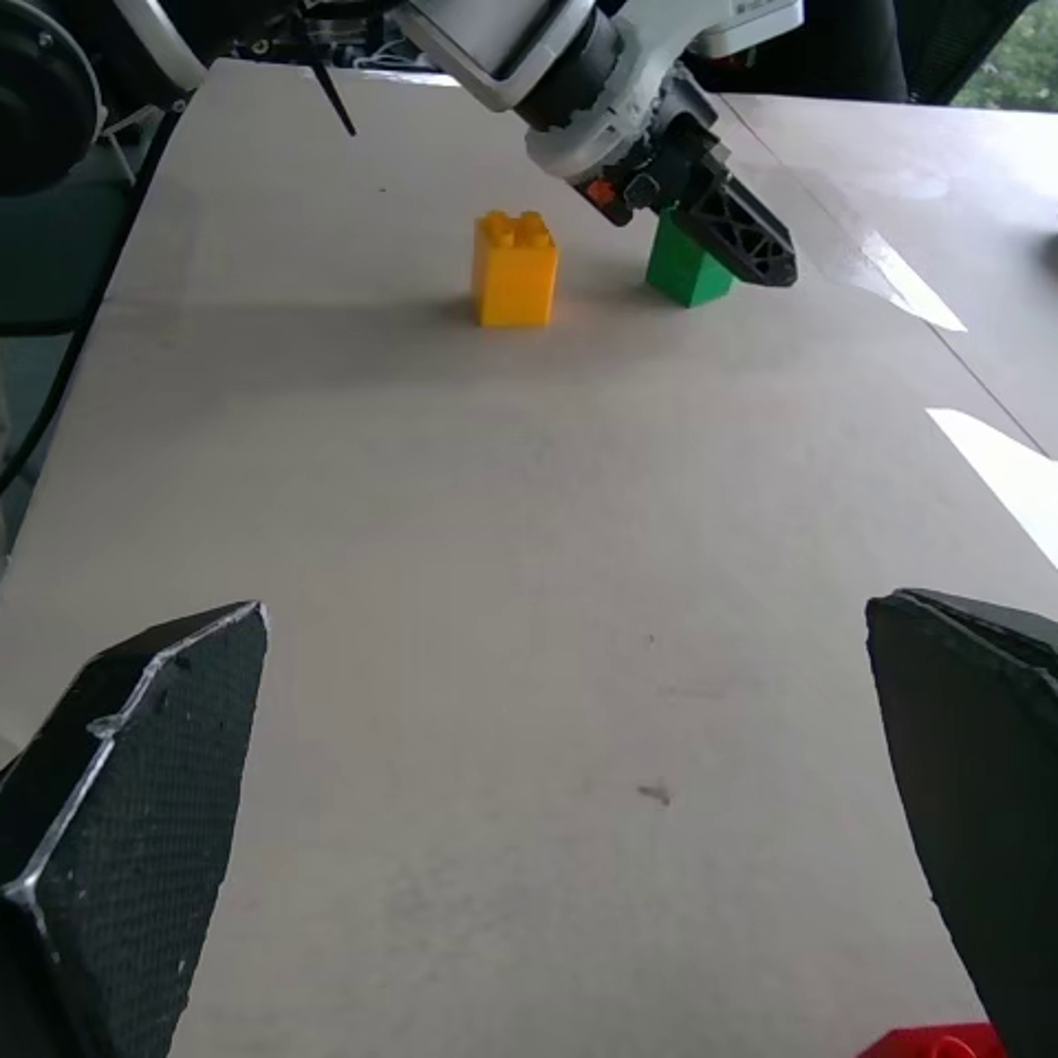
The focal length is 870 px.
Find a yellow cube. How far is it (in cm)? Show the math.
Position in the image: (516, 252)
Endpoints: (515, 219), (515, 325)
Size in the image = 325 - 219 = 106 px
Actual size ≈ 4.3 cm
Distance from the camera = focal length × actual size / size in the image = 870 × 4.3 / 106 = 35.3 cm
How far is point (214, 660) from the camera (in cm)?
8.6
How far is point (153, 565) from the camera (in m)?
0.260
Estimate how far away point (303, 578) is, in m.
0.260
